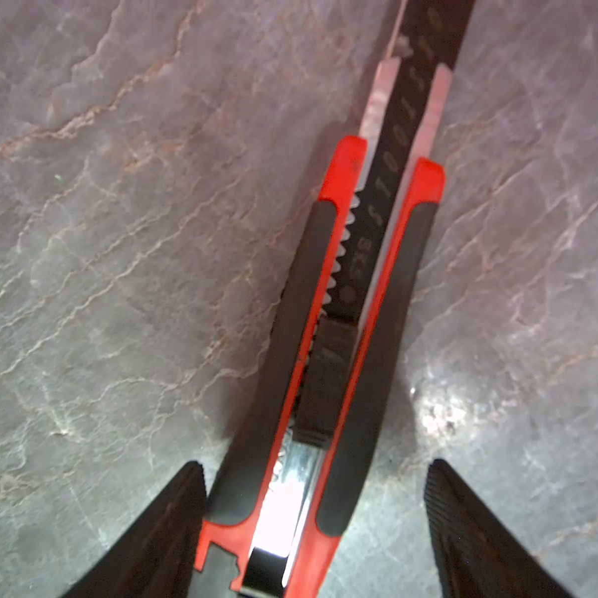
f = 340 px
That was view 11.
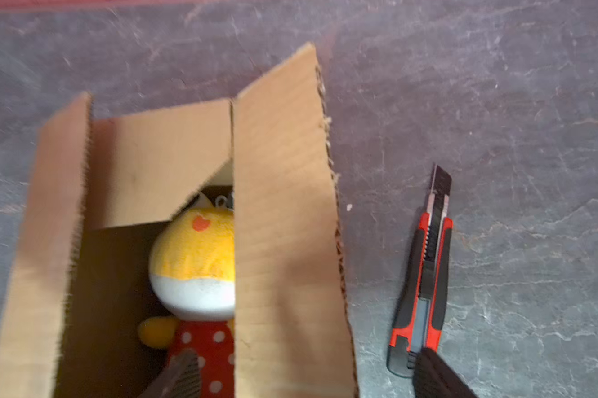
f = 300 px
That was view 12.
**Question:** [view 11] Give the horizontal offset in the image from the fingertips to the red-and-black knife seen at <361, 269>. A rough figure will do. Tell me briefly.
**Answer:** Approximately 14 millimeters to the right.

